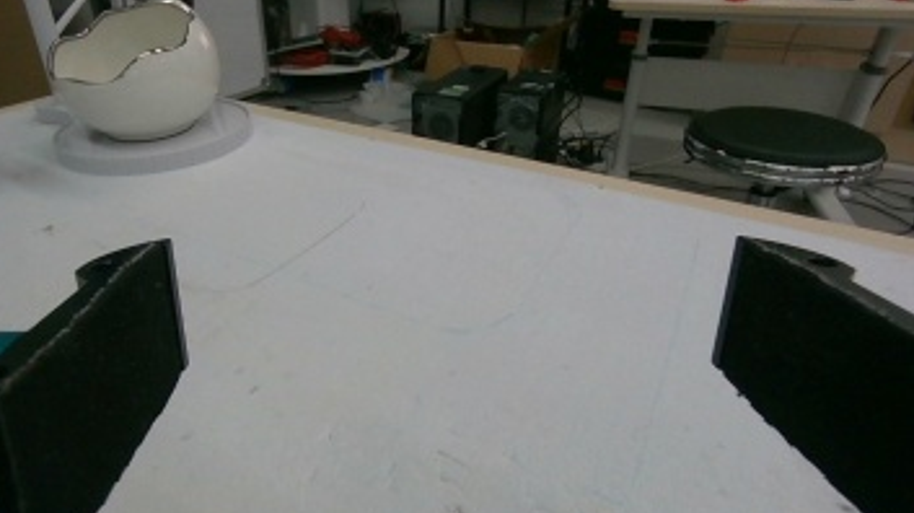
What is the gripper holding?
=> The gripper isn't holding anything; its jaws are open and empty.
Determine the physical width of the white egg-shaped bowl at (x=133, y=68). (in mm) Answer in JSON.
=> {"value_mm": 127}
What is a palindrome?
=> A palindrome is a word or phrase that reads the same forwards and backwards.
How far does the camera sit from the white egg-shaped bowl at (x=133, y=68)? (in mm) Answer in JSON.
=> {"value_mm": 413}
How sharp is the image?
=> Slightly soft and grainy
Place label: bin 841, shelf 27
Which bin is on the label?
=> Bin 841
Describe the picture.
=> Two dark gripper jaws are open over a scuffed white tabletop with a white, jagged-rimmed bowl at the far left, and a round stool and clutter in the background.
